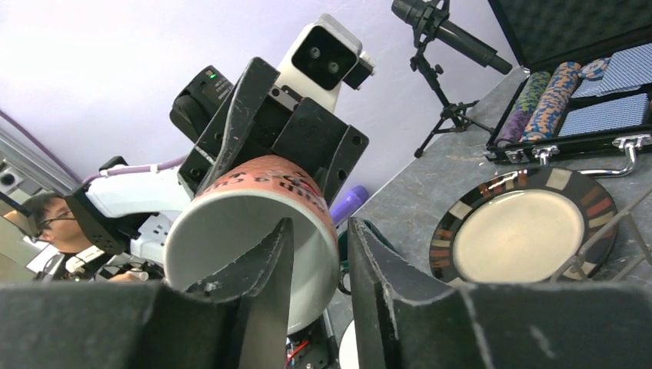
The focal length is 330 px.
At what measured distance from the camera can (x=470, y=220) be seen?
50.0 cm

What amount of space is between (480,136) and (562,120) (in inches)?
6.48

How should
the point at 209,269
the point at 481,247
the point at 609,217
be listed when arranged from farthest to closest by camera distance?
the point at 481,247 → the point at 609,217 → the point at 209,269

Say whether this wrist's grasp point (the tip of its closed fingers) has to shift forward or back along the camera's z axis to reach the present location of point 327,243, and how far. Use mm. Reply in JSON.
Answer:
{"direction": "back", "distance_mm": 23}

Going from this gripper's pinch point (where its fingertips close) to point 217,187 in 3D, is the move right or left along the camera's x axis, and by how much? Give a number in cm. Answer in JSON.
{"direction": "left", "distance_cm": 4.0}

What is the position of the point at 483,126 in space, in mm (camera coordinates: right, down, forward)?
(303, -113, 630)

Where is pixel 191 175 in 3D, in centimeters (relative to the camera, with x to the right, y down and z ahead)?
(-9.0, -0.7, 22.6)

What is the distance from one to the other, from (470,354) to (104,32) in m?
0.849

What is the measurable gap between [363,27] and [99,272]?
0.745m

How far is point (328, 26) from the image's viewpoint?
9.61 inches

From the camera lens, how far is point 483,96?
0.816 m

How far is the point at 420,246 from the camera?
0.556 m

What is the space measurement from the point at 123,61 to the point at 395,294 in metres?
0.811

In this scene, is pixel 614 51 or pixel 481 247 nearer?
pixel 481 247

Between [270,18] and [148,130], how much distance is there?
0.364 meters

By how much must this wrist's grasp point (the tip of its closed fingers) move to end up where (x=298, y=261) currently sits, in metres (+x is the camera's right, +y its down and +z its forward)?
(-0.011, 0.020, 0.013)

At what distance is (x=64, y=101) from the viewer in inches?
27.73

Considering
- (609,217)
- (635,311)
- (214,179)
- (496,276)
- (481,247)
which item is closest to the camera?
(635,311)

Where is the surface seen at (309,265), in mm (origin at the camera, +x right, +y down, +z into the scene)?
(-7, 37, 155)

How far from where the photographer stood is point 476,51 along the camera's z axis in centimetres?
55.7

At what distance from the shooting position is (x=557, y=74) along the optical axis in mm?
539

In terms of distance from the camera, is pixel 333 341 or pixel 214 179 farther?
pixel 333 341

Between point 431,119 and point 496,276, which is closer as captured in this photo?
point 496,276

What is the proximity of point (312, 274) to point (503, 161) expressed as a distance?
1.628 ft

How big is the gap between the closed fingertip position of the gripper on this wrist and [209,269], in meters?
0.056

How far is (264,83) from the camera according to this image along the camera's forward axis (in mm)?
229

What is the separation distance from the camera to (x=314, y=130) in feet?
0.844
